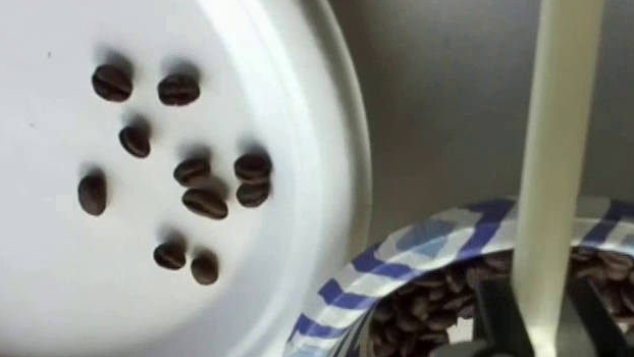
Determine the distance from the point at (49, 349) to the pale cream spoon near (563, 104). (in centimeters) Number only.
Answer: 19.1
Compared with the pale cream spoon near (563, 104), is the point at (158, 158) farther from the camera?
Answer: Yes.
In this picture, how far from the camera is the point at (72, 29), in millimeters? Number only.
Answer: 199
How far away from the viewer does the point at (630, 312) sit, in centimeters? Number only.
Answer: 21.6
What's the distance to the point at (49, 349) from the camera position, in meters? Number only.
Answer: 0.255
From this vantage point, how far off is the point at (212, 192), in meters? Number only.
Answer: 0.214
